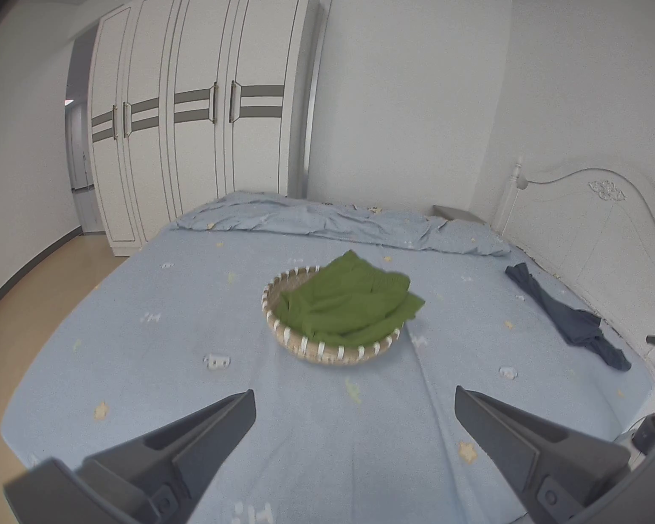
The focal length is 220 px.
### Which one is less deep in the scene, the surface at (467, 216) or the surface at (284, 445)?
surface at (284, 445)

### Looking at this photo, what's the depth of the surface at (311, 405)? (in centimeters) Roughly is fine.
30

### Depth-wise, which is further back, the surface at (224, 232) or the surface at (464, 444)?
surface at (224, 232)

